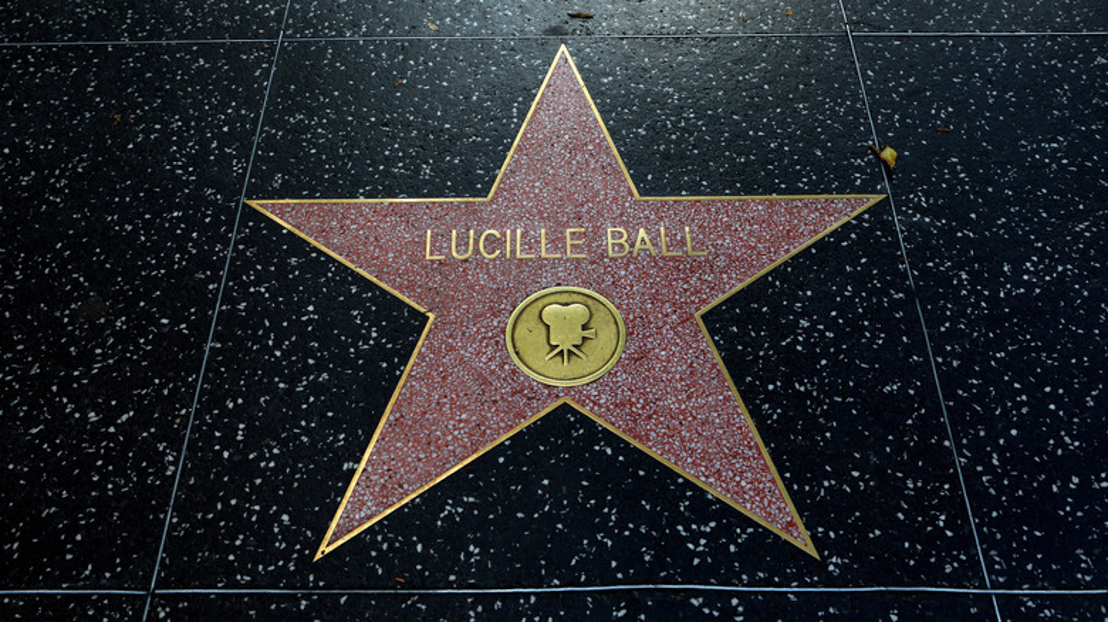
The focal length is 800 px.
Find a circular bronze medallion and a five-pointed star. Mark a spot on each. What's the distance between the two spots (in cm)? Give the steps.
Circular bronze medallion: at (566, 335), depth: about 107.2 cm
Five-pointed star: at (502, 277), depth: about 110.9 cm
Gap across the image: about 11.8 cm
Depth gap = 110.9 - 107.2 = 3.7 cm
Total distance = sqrt(gap across the image^2 + depth gap^2) = sqrt(11.8^2 + 3.7^2) = 12.4 cm
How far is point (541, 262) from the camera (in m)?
1.121
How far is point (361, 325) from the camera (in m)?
1.083
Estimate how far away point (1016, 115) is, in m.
1.248
